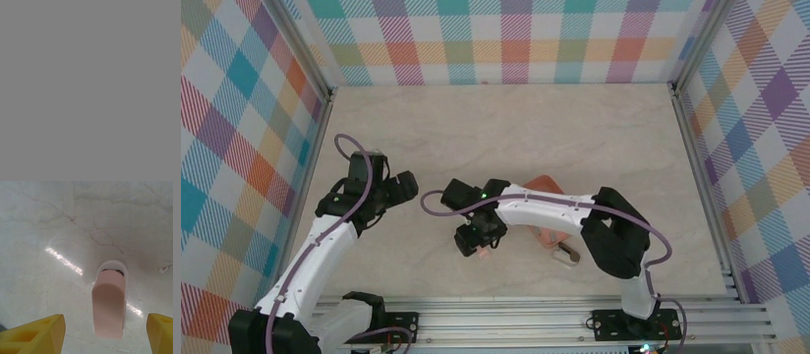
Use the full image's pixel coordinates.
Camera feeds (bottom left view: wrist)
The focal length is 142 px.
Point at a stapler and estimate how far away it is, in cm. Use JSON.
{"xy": [108, 307], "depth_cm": 9.3}
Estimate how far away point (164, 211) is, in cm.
10.8
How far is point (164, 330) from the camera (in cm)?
6.7
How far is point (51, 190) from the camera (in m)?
0.114
